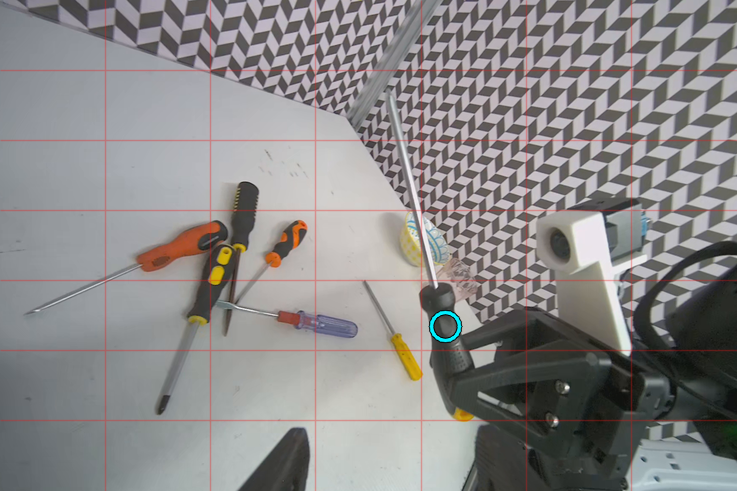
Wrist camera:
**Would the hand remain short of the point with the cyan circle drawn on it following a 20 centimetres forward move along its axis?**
No.

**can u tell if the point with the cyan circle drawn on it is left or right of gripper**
Right.

